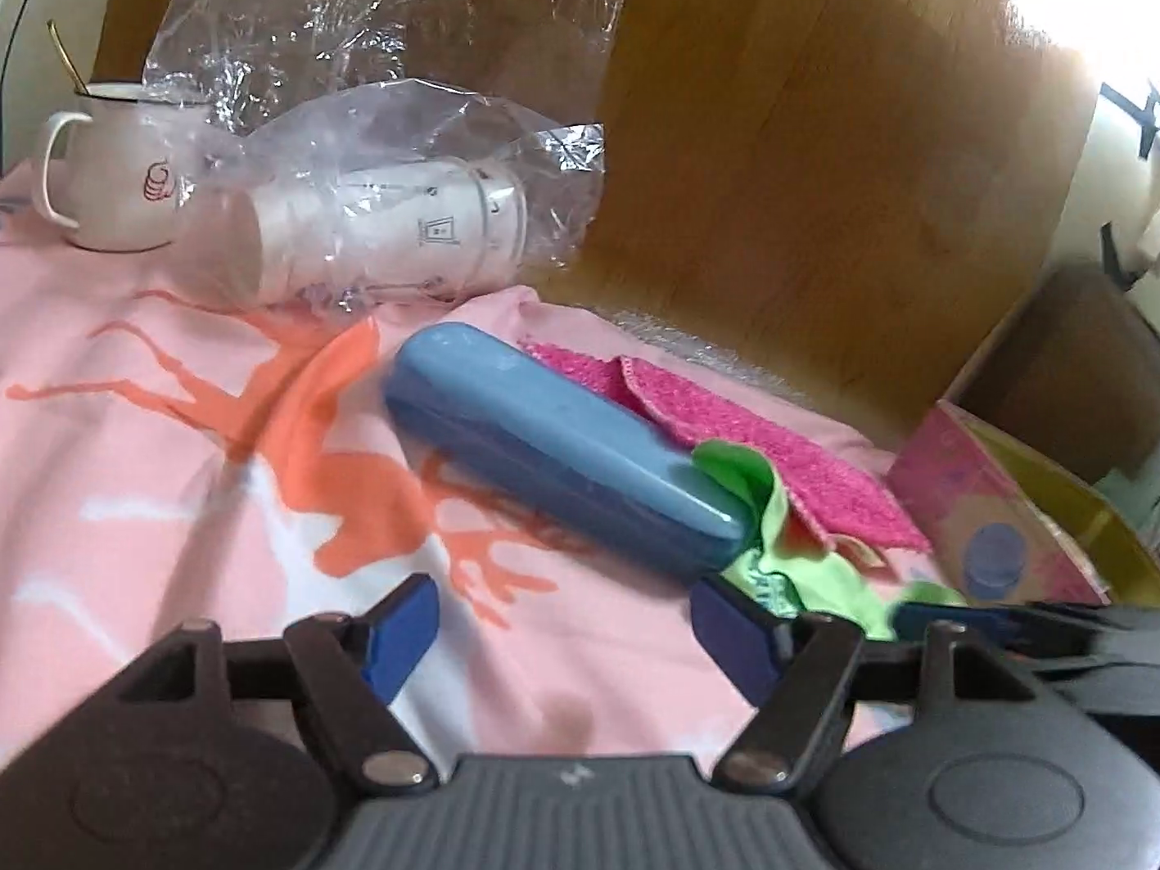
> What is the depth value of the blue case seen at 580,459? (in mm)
Looks like 212 millimeters.
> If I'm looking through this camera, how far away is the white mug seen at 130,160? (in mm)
The depth is 221 millimeters.
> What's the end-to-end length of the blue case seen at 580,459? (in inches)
My estimate is 5.7 inches.
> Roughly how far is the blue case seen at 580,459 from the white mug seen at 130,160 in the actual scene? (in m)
Roughly 0.261 meters.
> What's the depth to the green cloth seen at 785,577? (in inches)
Estimated at 8.4 inches.
